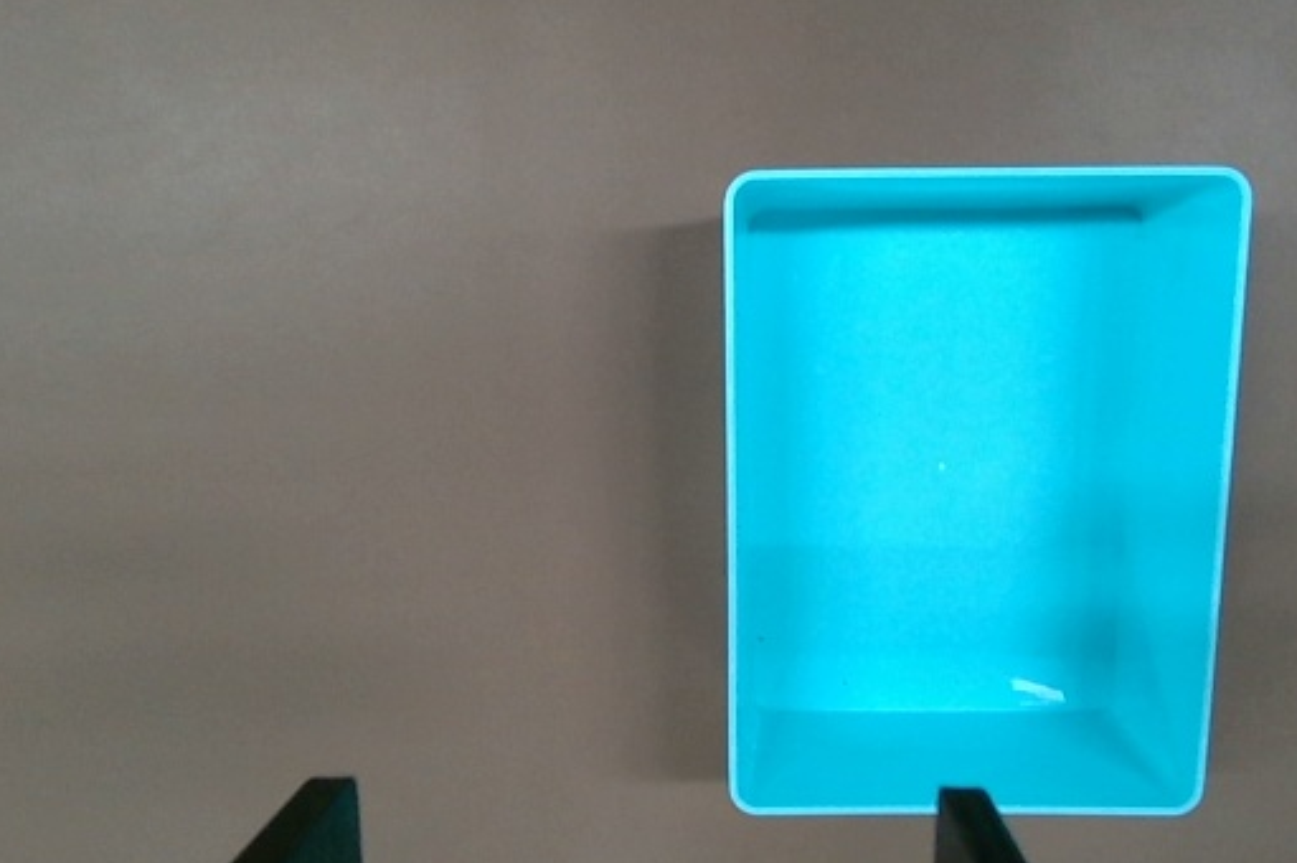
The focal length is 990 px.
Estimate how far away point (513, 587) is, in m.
0.583
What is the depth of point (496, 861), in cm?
61.2
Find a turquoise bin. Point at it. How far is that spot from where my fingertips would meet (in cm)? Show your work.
Where the fingertips would meet: pixel (657, 803), depth ≈ 16.4 cm
Turquoise bin: pixel (986, 186), depth ≈ 45.8 cm
Forward = object depth - fingertip depth = 45.8 - 16.4 = 29.4 cm
Right of the fingertips ≈ 13.4 cm
Down from the fingertips ≈ -18.1 cm
Total distance = sqrt(forward^2 + right^2 + down^2) = sqrt(29.4^2 + 13.4^2 + (-18.1)^2) = 37.0 cm
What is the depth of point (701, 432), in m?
0.565
